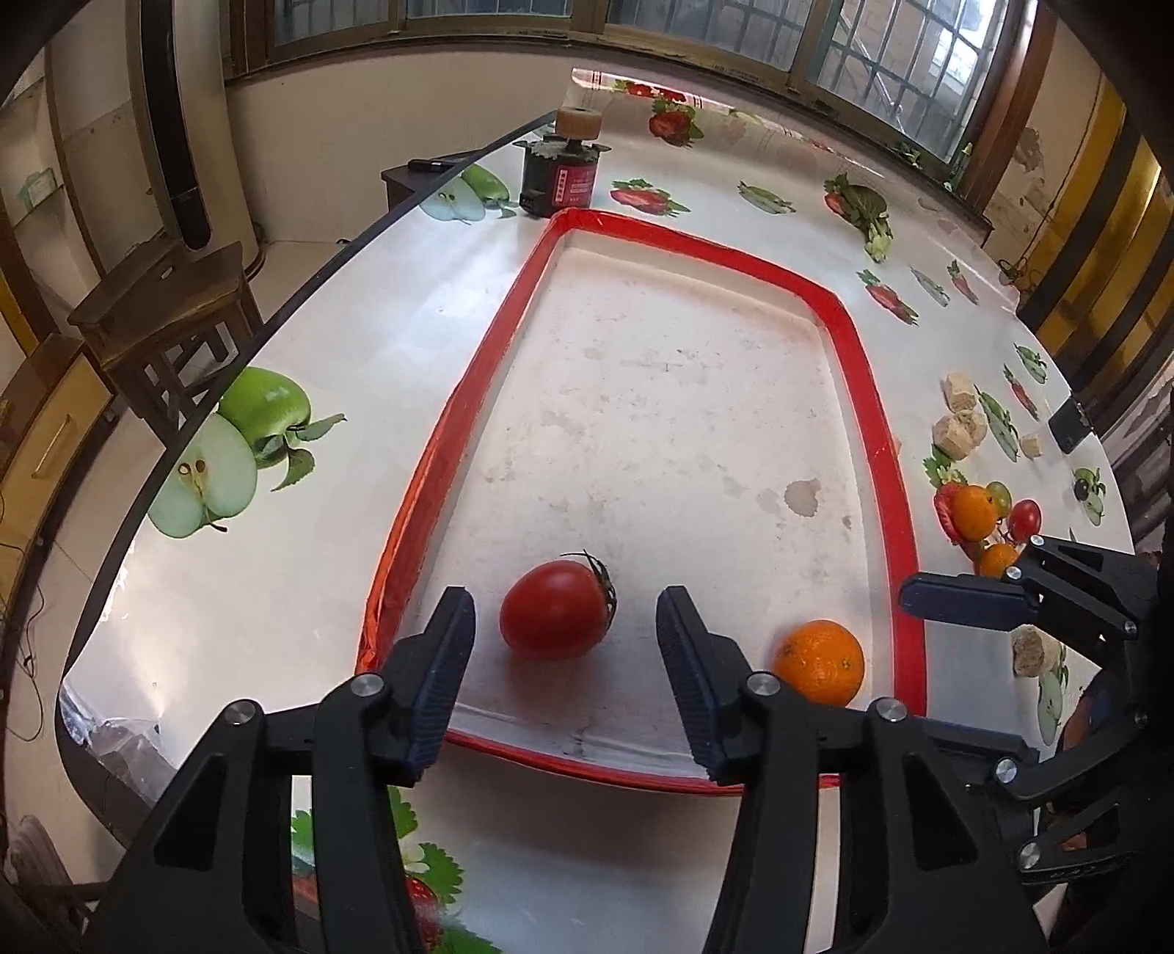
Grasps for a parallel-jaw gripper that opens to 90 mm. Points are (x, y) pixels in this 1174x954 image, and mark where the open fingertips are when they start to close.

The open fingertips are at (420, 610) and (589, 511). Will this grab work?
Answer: No

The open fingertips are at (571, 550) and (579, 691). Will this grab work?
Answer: Yes

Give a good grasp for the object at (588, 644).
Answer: [[479, 588], [629, 650]]

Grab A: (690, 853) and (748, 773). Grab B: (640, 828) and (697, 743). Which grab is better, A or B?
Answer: B

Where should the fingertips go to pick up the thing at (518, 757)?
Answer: [[582, 809], [602, 733]]

